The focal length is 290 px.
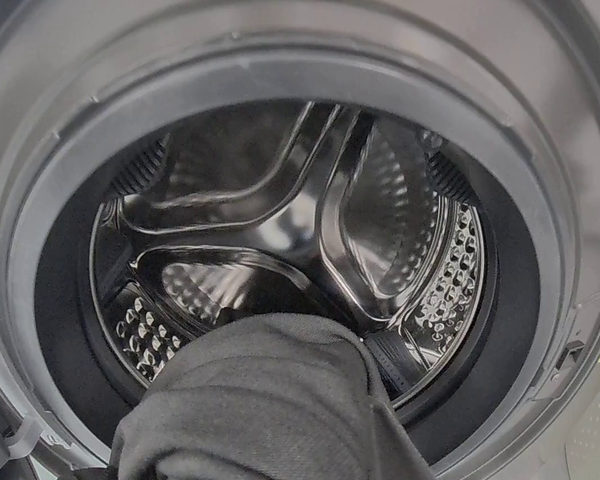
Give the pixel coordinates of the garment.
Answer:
(274,448)

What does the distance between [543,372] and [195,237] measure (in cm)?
42.3

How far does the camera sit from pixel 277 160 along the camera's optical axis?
376mm

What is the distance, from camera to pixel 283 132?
370 mm

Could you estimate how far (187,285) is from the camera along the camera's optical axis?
0.432 m

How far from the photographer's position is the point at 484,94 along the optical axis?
0.091 meters

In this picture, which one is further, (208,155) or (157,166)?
(208,155)

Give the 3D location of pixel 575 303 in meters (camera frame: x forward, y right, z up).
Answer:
(0.132, 0.173, -0.040)

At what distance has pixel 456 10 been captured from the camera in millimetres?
80

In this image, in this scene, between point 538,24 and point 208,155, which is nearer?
point 538,24

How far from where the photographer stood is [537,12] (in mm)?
75

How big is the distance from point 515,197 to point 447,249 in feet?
1.128

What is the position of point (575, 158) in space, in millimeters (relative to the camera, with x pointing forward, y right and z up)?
(100, 131, 42)

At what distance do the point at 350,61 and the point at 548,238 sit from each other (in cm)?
12.5

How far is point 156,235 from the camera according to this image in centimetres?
40.6

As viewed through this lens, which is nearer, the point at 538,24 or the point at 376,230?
the point at 538,24

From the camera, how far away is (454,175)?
0.154m

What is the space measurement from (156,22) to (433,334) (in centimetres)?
45.7

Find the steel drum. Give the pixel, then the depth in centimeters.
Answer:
(307, 202), 38.8 centimeters
